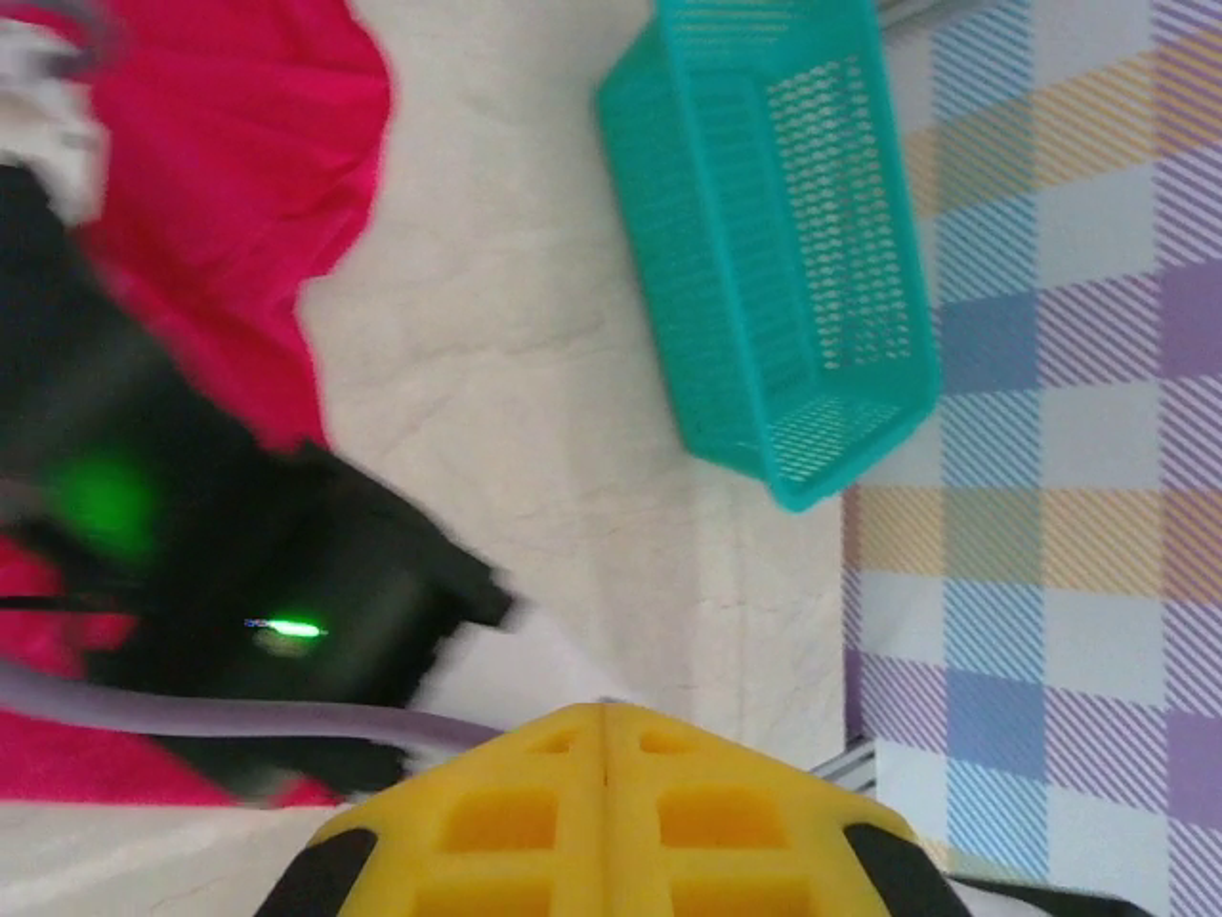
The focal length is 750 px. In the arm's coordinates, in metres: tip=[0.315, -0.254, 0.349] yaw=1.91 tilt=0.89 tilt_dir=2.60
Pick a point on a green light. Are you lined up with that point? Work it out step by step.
Green light: pixel (289, 627)
Where the gripper would land if lowered straight down: (258, 630)
Offset right in the image ≈ 0.007 m
Offset up in the image ≈ 0.001 m
Image right, in the arm's axes = (cos(yaw), sin(yaw)) = (cos(1.91), sin(1.91)) = (-0.333, 0.943)
Image up, in the arm's axes = (-sin(yaw), cos(yaw)) = (-0.943, -0.333)
Move = offset right * image right + offset up * image up = 0.007 * (-0.333, 0.943) + 0.001 * (-0.943, -0.333) = (-0.003, 0.006) m
New position = tip + move = (0.315, -0.254) + (-0.003, 0.006) = (0.312, -0.248) m
Distance to move = sqrt((-0.003)^2 + 0.006^2) = 0.007 m
Lined up (within 0.02 m)? 0.007 < 0.02, so yes
